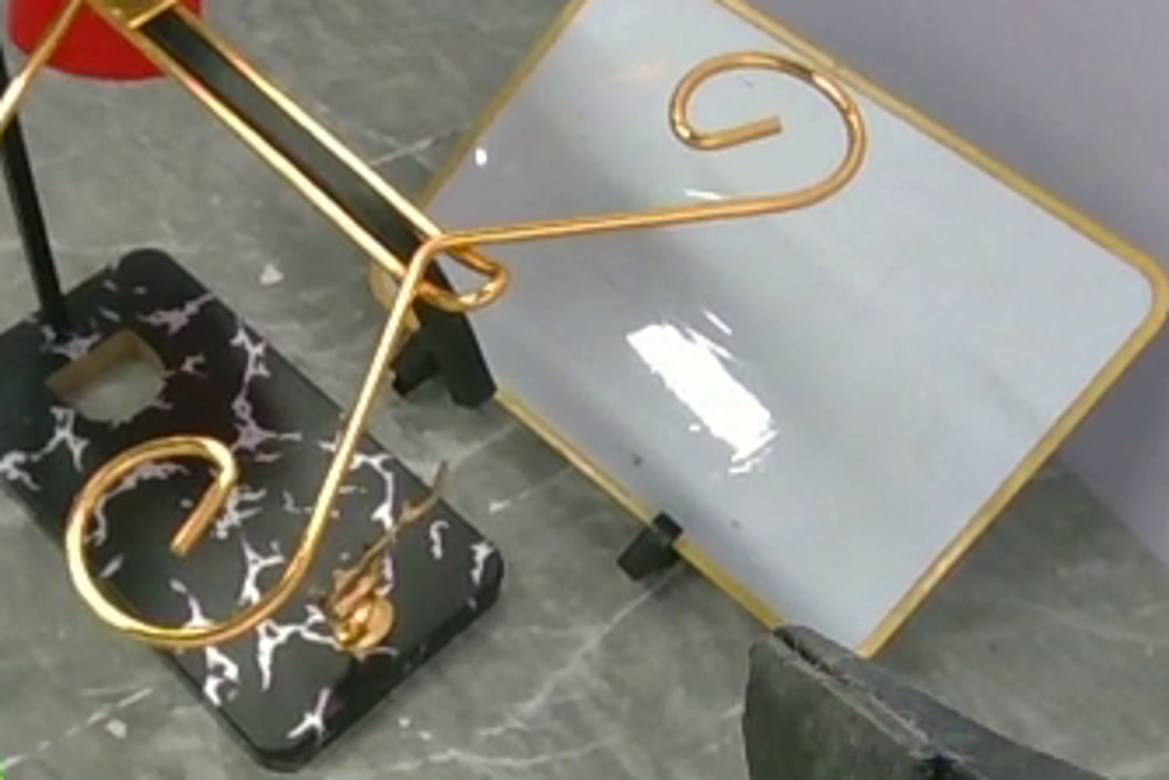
Prompt: With the gripper opened to 11 centimetres, will the gold-rimmed white tray fit between the fingers?
A. No B. Yes
Response: A

Prompt: The gold-rimmed white tray — real length?
A. 14.7 centimetres B. 120.8 centimetres C. 59.8 centimetres D. 29.6 centimetres
Response: D

Prompt: Tell me the distance from the viewpoint to the gold-rimmed white tray.
A. 59.0 centimetres B. 29.5 centimetres
Response: A

